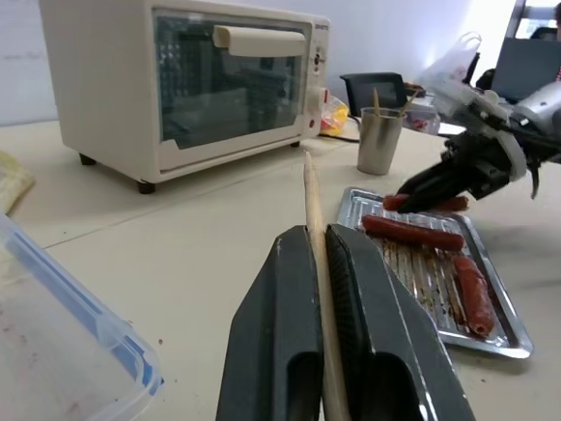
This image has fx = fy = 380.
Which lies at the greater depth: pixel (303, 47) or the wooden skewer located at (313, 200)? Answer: Pixel (303, 47)
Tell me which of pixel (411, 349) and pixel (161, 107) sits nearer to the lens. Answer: Pixel (411, 349)
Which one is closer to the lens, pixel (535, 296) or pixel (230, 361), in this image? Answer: Pixel (230, 361)
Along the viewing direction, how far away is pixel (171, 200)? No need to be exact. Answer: Around 414 millimeters
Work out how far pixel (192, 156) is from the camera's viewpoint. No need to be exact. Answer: Around 440 millimeters
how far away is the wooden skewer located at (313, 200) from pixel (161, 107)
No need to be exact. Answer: Around 325 millimeters
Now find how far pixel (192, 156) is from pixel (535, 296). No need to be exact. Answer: Around 361 millimeters
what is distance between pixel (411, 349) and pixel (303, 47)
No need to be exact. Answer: Around 524 millimeters
